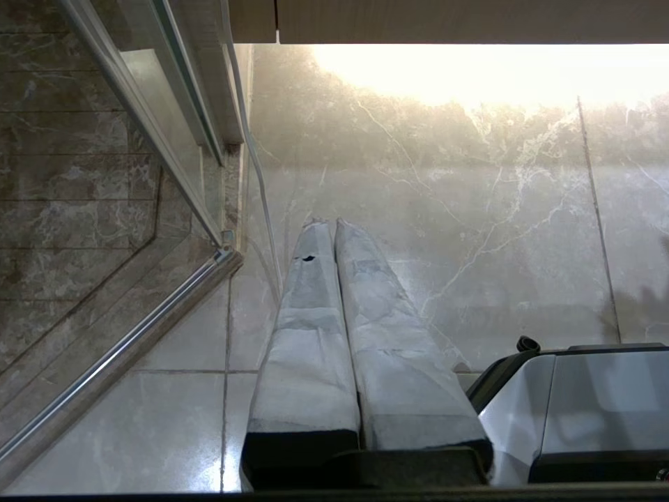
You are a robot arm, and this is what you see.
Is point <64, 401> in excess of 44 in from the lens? No.
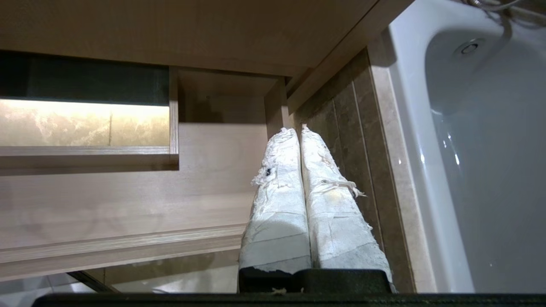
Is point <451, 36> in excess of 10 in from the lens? Yes.
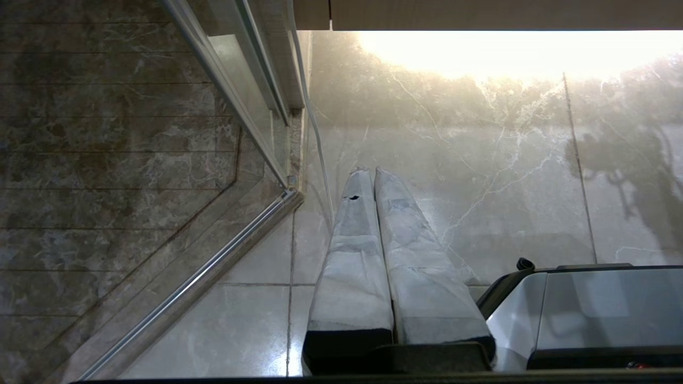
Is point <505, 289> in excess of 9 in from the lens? Yes.
